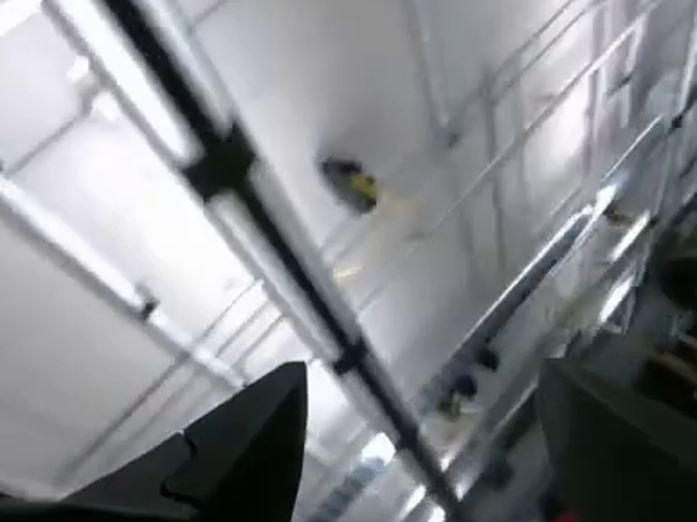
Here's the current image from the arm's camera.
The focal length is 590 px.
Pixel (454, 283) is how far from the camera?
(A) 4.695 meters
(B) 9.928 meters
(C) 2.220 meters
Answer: (C)
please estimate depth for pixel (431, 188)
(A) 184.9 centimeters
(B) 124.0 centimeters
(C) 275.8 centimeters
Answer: (A)
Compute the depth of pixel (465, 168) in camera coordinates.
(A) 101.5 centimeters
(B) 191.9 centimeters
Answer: (B)
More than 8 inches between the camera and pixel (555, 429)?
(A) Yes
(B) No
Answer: (B)
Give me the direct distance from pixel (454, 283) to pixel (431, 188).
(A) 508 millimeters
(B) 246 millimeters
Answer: (A)
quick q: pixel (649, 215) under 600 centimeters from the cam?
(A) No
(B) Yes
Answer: (B)
